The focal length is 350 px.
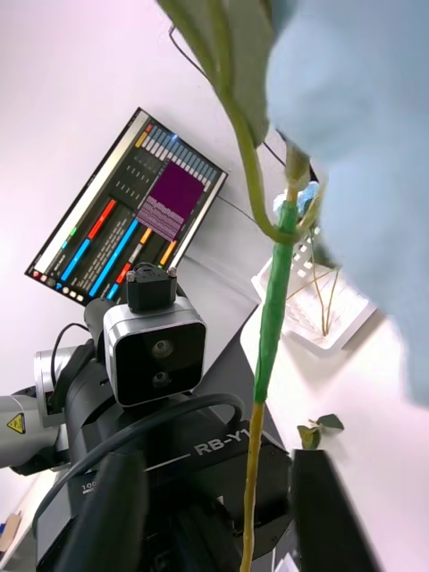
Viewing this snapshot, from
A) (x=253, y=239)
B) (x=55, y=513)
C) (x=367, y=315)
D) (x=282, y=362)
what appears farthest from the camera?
(x=253, y=239)

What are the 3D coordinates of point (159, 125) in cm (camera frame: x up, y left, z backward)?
(87.9, 27.3, -189.9)

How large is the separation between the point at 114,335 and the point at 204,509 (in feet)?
0.294

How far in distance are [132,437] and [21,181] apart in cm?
213.2

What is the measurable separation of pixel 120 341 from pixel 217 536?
0.307 feet

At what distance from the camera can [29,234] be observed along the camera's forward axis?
1.971m

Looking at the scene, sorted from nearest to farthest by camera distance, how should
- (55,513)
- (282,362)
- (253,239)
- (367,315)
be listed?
(55,513), (367,315), (282,362), (253,239)

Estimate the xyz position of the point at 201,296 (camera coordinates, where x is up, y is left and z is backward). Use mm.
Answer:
(-63, 58, -2460)

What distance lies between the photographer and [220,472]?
15.9 cm

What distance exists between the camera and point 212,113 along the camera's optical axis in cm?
208.0

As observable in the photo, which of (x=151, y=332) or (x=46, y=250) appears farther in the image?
(x=46, y=250)

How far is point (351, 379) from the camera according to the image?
59.6 cm

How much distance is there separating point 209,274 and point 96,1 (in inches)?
65.60

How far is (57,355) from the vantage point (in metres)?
0.314

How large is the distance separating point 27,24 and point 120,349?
7.814 feet

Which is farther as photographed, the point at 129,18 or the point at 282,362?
the point at 129,18

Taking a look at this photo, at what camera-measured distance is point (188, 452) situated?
0.164m

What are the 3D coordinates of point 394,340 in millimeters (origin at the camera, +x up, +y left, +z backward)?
(-85, -296, -559)

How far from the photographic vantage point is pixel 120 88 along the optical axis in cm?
195.7

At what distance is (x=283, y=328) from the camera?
633 millimetres

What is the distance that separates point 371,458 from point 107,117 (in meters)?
2.067

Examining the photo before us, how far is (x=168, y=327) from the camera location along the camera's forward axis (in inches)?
5.85

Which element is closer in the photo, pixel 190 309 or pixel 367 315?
pixel 190 309
